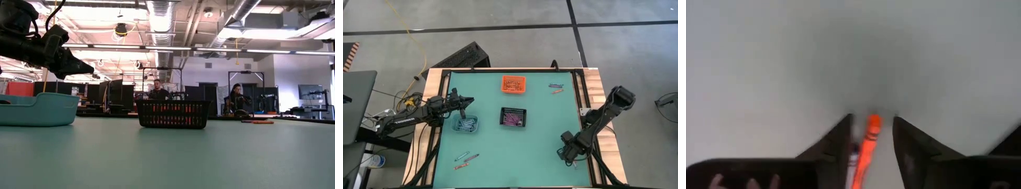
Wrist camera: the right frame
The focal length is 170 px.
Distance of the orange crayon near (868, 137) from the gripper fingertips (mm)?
10 millimeters.
